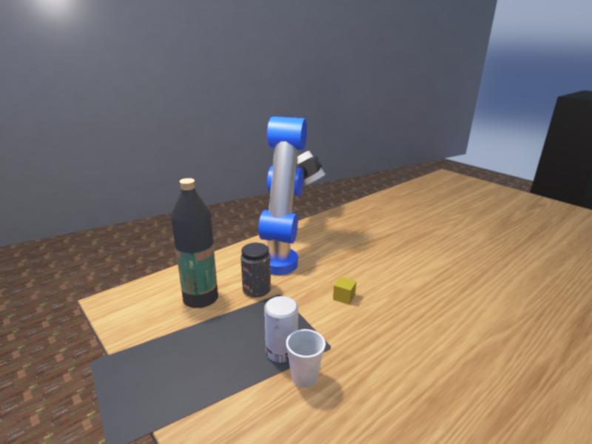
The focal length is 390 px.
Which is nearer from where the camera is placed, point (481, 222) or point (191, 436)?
point (191, 436)

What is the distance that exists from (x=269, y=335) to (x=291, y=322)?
5.6cm

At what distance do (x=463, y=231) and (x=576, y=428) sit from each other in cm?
73.7

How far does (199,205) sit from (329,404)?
19.01 inches

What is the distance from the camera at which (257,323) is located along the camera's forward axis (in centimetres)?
90.5

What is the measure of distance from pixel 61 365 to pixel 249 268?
1.56 m

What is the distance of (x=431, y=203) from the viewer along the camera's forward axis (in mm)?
1549

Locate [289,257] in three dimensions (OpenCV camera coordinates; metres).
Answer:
(-0.018, 0.101, 1.103)

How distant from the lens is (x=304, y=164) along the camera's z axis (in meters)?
1.28

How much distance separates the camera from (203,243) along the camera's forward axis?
88.8 cm

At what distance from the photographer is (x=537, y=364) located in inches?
31.69

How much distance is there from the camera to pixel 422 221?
55.26 inches

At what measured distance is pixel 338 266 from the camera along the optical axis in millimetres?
1129

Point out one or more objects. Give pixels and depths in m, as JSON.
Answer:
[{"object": "can", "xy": [280, 326], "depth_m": 0.753}, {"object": "cup", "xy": [305, 365], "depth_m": 0.711}, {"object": "jar", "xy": [255, 269], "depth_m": 0.952}, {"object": "cube", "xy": [344, 290], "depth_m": 0.962}]

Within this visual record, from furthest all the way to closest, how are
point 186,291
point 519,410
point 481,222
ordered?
1. point 481,222
2. point 186,291
3. point 519,410

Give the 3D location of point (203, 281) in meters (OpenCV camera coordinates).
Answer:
(-0.217, 0.140, 0.928)

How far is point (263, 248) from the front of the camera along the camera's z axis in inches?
38.20

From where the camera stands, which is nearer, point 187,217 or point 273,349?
point 273,349
